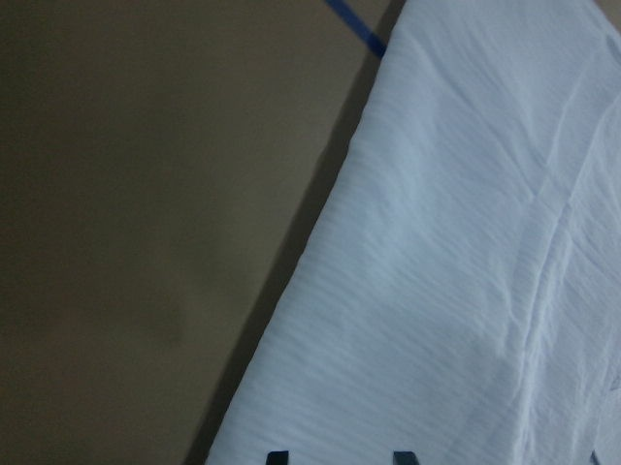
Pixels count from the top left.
Prompt: What's the camera depth reading for the spot at pixel (372, 142) (centimeters)?
Response: 25.2

Prompt: Report the depth value at the spot at pixel (63, 389). Answer in centimeters.
Response: 17.8

Prompt: I'm wondering how far the spot at pixel (372, 142) is from the spot at pixel (105, 256). Answer in centimeters.
Response: 14.9

Prompt: Do you think the spot at pixel (490, 285) or the spot at pixel (603, 157) is closer to the camera?
Response: spot at pixel (490, 285)

Prompt: Which one is less deep in the scene, the spot at pixel (537, 262) or the spot at pixel (105, 256)?
Response: spot at pixel (105, 256)

Prompt: Given 80 cm, is the spot at pixel (566, 238) nearer the camera than that?
Response: yes

